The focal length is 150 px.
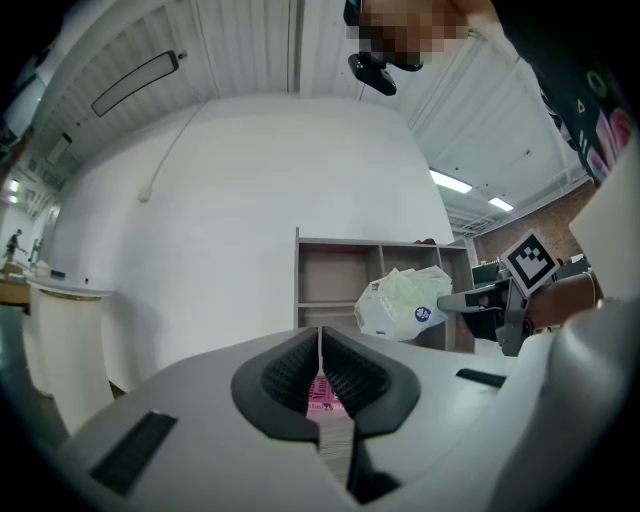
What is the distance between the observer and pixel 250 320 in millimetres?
316

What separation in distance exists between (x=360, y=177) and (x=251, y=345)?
0.487 meters

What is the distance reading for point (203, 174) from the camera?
1.138 ft

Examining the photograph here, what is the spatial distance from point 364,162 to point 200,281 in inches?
23.30

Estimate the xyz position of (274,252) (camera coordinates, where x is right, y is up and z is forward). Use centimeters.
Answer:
(-11.2, 0.7, 35.4)

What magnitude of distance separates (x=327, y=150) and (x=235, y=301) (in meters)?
0.513

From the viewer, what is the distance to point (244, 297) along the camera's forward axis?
32.5 centimetres

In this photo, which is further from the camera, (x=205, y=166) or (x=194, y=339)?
(x=205, y=166)

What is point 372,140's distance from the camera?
486 millimetres

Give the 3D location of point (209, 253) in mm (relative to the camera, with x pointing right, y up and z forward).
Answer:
(-277, 4, 325)

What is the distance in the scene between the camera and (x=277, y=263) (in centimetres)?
35.1

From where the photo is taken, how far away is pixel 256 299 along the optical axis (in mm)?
329

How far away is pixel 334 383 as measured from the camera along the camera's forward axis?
87 mm

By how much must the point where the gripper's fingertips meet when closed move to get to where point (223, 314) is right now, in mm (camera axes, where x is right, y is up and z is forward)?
(-239, -87, 197)

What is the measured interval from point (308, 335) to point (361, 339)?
0.034 m

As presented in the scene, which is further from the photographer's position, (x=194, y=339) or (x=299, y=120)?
(x=299, y=120)

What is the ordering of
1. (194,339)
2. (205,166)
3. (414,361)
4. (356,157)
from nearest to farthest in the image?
1. (414,361)
2. (194,339)
3. (205,166)
4. (356,157)

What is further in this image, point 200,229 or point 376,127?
point 376,127

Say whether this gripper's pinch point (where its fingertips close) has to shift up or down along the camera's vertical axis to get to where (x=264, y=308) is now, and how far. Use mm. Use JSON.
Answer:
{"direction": "down", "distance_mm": 71}

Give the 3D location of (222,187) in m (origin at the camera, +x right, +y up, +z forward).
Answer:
(-0.274, 0.189, 0.355)

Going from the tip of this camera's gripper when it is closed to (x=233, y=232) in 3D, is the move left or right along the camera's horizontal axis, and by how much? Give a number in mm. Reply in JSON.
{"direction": "left", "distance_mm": 228}

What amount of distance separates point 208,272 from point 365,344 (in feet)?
1.265

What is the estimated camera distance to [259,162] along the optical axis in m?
0.385

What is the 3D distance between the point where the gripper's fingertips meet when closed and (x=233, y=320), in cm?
30.7

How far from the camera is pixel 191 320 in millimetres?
280

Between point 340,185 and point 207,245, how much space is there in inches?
15.50

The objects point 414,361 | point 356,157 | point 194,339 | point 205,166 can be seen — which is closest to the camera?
point 414,361
